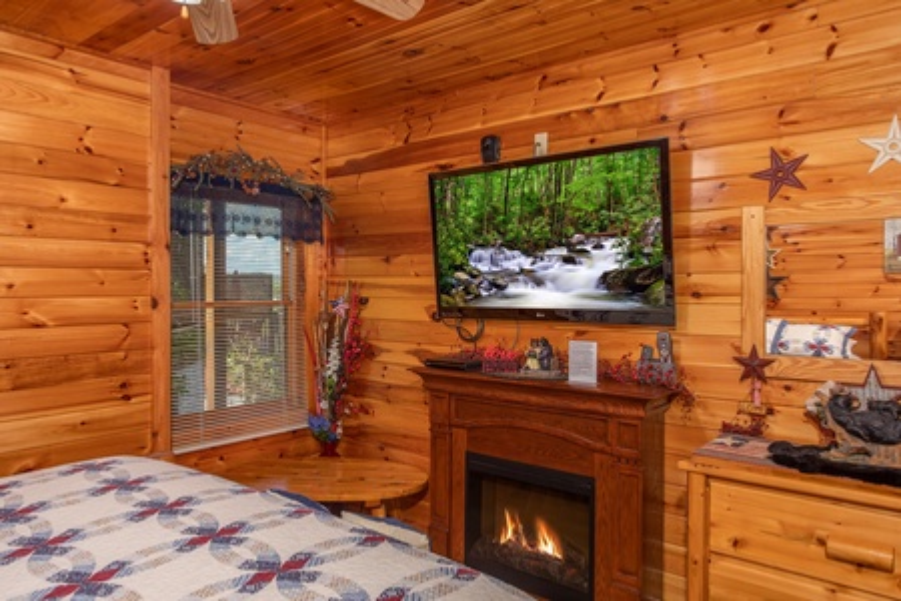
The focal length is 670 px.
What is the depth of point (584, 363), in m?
2.832
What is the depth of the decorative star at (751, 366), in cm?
252.1
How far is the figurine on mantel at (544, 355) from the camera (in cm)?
299.6
